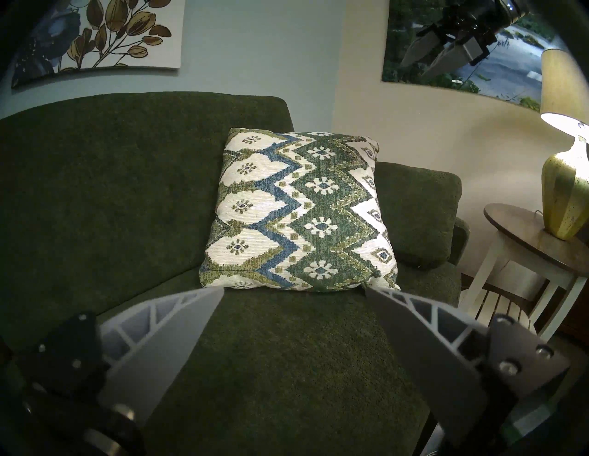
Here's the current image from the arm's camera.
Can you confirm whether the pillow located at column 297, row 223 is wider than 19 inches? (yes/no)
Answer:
No
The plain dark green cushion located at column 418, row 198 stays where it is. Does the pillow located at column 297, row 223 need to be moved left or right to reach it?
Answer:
Right
